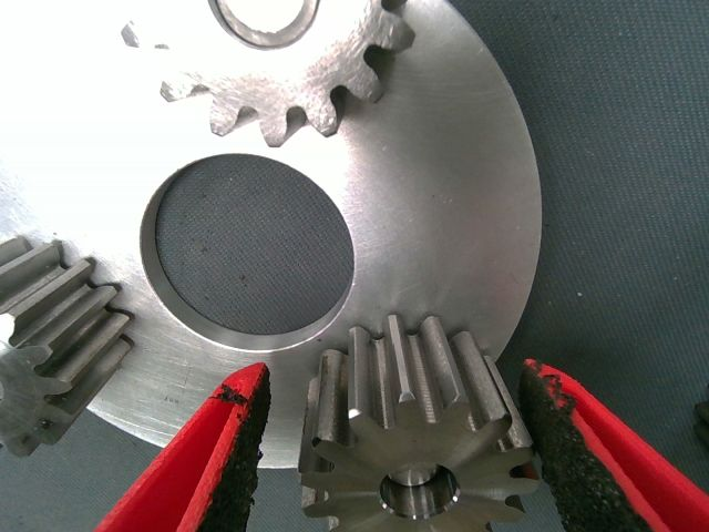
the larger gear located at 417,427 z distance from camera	79mm
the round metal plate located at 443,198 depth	94mm
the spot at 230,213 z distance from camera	103mm
